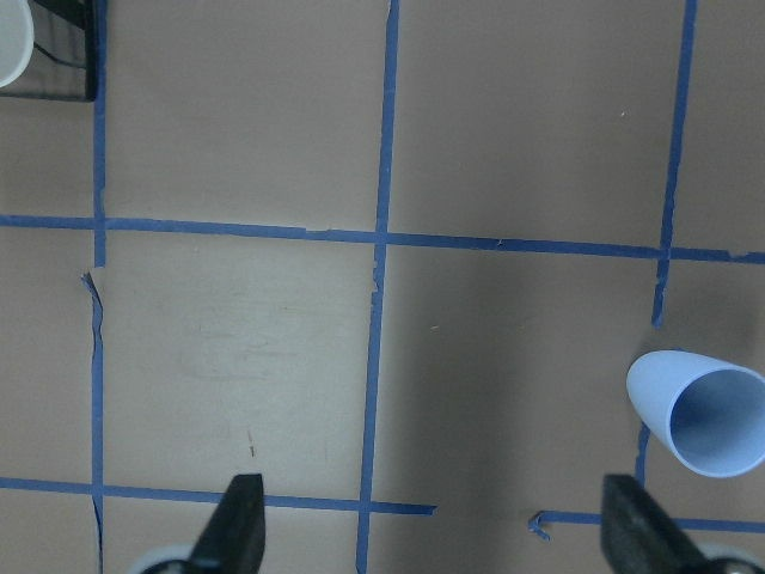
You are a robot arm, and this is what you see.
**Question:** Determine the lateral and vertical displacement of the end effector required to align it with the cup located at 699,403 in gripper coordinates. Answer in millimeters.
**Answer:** 246mm right; 71mm down

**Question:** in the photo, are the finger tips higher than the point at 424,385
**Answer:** no

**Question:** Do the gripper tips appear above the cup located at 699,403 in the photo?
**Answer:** no

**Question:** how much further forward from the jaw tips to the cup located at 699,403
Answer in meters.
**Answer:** 0.295m

